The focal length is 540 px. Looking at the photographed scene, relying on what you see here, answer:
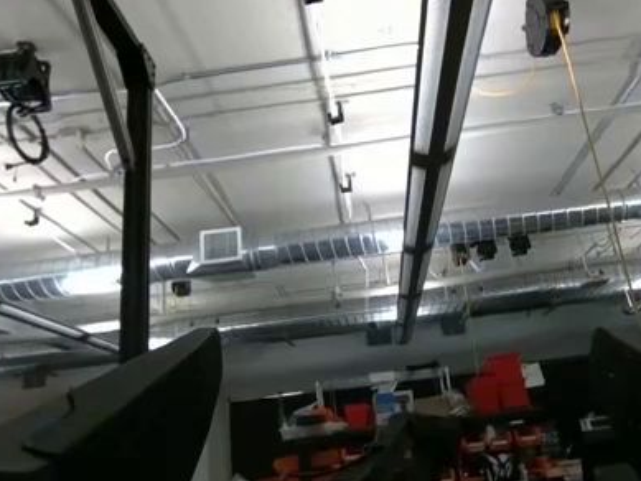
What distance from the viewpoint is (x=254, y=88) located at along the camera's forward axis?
2697 millimetres

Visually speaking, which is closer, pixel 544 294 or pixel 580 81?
pixel 580 81

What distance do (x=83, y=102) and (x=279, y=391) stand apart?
330.5 cm

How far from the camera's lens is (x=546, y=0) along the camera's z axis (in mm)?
2177

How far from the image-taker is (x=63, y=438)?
0.062 metres

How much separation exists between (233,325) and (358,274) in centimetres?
125.7

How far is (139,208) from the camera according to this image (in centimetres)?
84.2

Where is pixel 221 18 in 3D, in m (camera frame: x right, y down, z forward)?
(-0.418, -0.943, 2.312)

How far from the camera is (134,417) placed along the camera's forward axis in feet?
0.242

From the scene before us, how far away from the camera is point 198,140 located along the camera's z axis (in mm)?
3059

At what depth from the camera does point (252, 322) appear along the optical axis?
4913mm

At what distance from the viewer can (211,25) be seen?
234.4 centimetres

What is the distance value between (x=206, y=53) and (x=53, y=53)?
2.168 ft

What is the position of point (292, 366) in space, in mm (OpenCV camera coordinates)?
(-271, 1253, 5215)

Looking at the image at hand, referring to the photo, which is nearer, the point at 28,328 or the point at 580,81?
the point at 580,81

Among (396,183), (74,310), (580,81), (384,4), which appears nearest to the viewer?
(384,4)

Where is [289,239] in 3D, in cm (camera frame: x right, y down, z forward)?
(-21.7, -0.1, 380.0)

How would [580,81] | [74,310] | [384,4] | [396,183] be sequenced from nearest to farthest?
[384,4] → [580,81] → [396,183] → [74,310]

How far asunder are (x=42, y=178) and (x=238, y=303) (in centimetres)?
215.7

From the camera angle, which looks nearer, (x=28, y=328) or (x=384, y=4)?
(x=384, y=4)

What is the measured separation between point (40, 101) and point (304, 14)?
4.087 ft

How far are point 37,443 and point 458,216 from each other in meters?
3.958

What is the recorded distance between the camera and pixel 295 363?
523.1cm
